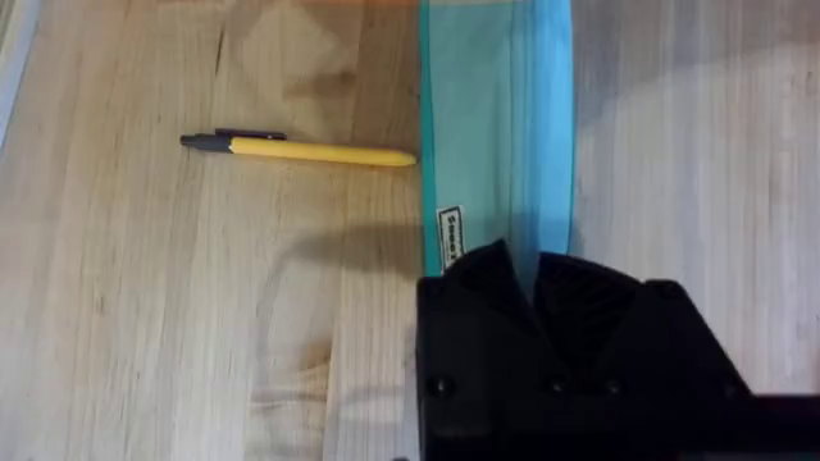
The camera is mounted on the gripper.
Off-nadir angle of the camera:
7 deg
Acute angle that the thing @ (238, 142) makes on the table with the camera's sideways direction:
5 deg
